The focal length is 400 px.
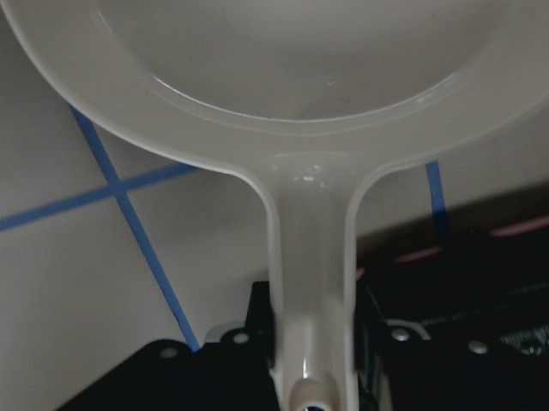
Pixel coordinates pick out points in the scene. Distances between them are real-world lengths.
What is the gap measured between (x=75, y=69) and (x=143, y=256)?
0.219 meters

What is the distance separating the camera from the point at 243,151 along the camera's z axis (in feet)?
0.533

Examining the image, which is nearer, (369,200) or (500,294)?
(500,294)

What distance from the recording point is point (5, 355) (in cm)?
37.5

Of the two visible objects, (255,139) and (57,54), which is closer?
(57,54)

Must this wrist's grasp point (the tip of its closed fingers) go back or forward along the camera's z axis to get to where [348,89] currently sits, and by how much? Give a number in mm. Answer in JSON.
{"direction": "forward", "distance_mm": 29}

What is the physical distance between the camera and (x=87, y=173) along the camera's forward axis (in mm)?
315

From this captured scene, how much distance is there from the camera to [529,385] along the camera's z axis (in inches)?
3.46

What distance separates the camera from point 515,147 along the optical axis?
0.314m

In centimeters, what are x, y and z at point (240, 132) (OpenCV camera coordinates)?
(-1.8, -3.3, 18.1)

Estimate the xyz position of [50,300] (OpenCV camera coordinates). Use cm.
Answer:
(-20.6, 8.6, 35.7)

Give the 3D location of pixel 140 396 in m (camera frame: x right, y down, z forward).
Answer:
(-0.031, 0.043, 0.089)

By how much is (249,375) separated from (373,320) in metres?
0.049

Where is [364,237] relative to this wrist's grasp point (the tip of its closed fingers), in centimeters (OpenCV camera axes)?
(5.9, -1.1, 17.9)

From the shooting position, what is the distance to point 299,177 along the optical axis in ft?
0.504

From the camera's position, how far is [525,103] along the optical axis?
0.137 meters

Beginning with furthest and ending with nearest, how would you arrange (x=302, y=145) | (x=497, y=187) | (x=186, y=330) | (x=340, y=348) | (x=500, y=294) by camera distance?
(x=186, y=330) → (x=497, y=187) → (x=500, y=294) → (x=302, y=145) → (x=340, y=348)

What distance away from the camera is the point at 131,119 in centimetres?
15.6

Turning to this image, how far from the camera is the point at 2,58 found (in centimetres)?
28.1

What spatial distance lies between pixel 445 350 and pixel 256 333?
0.168 feet

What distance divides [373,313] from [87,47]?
150mm

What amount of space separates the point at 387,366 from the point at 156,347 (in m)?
0.058

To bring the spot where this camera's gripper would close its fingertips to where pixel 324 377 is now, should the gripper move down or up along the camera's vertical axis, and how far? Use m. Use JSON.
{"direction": "down", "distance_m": 0.023}

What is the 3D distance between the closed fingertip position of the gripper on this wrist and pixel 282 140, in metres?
0.069

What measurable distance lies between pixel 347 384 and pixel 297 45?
0.470 ft

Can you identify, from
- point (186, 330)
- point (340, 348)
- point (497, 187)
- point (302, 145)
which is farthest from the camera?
point (186, 330)
